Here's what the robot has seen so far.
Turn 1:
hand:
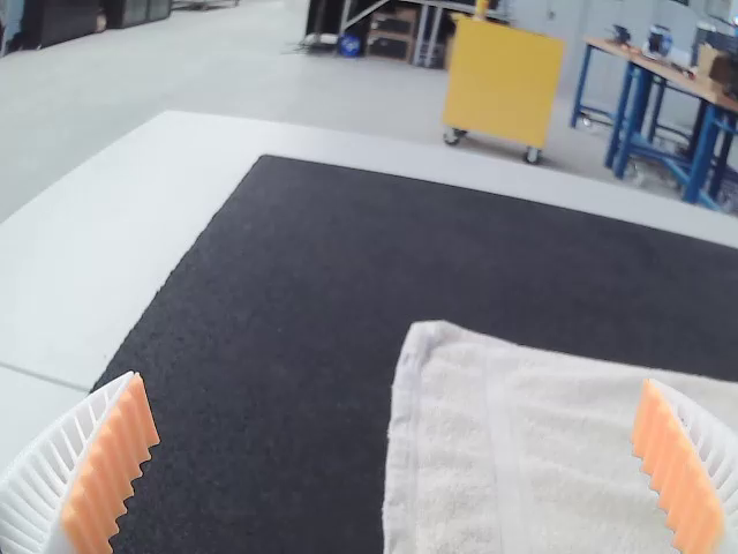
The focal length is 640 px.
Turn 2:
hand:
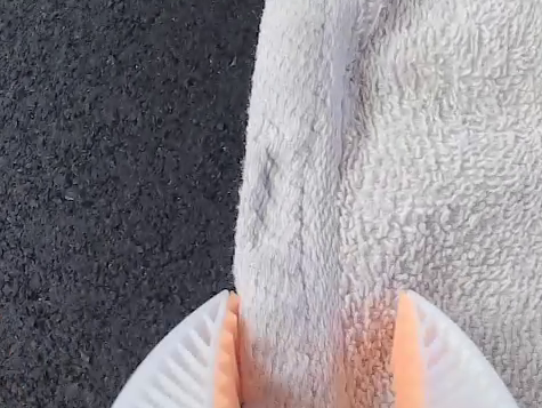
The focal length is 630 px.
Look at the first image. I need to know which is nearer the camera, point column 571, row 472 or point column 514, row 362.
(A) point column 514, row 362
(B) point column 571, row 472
(B)
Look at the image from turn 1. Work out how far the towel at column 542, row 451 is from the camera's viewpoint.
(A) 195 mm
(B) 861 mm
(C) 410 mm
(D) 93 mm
(C)
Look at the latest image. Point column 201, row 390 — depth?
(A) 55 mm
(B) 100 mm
(B)
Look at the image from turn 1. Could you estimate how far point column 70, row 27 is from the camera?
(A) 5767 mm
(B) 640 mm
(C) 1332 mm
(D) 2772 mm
(A)
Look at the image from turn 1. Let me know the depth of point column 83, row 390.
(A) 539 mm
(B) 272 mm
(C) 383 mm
(C)
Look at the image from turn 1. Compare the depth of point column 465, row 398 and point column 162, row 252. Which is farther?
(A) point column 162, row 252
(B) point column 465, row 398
(A)
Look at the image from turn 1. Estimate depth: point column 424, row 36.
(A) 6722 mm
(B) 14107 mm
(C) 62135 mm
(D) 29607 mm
(A)
